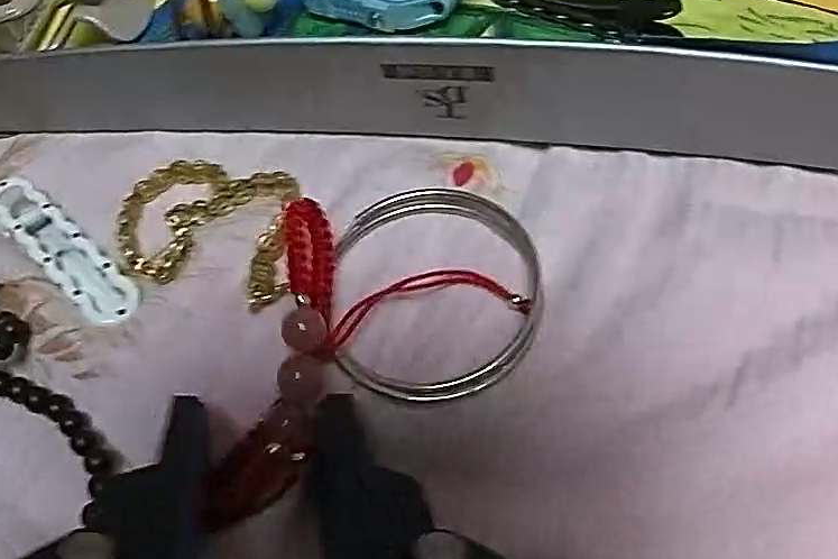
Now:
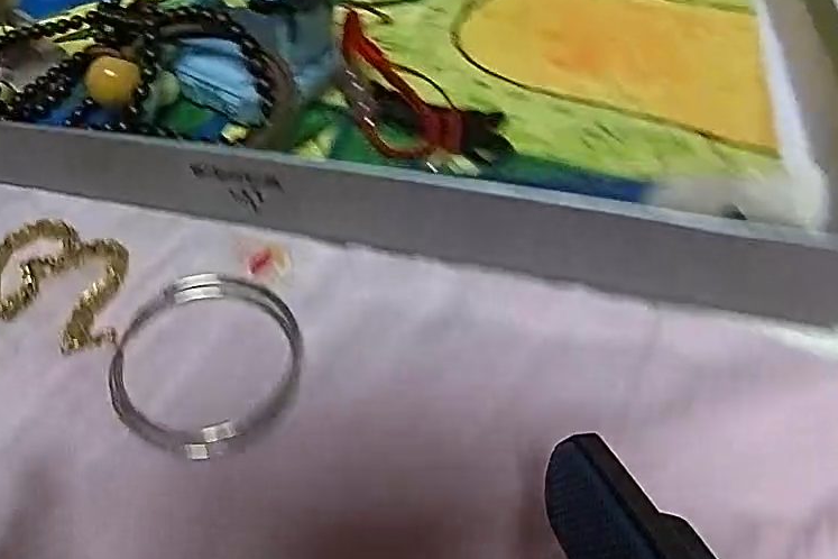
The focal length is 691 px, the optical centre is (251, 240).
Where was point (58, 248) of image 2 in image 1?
[206, 191]
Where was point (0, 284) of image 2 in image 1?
[141, 242]
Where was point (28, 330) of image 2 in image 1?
[197, 291]
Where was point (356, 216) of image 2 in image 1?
[570, 107]
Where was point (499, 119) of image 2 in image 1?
[666, 4]
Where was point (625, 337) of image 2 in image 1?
out of view
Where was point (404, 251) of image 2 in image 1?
[612, 146]
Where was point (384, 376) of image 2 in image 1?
[638, 278]
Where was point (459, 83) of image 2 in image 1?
out of view
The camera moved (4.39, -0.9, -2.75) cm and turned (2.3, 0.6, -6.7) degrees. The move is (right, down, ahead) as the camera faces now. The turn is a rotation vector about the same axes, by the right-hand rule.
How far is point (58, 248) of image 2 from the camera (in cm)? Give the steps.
Same point in image 1: (206, 191)
Lens distortion: small
Corrected for the turn = (206, 191) rotated by (-2.3, -0.6, 6.7) degrees = (203, 213)
Shift in x = 203 - 58 = 145 px
Pixels from centre = 203 - 251 = -48 px
Depth = (focal length * move right - pixels from centre * move ahead) / shift = (691 * 4.39 - (-48) * (-2.75)) / 145 = (3033.49 - 132) / 145 = 2901.49 / 145 = 20.0 cm
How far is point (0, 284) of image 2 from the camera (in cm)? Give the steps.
Same point in image 1: (141, 242)
Lens distortion: too large to triangulate
Depth by eye ≈ 18.7 cm
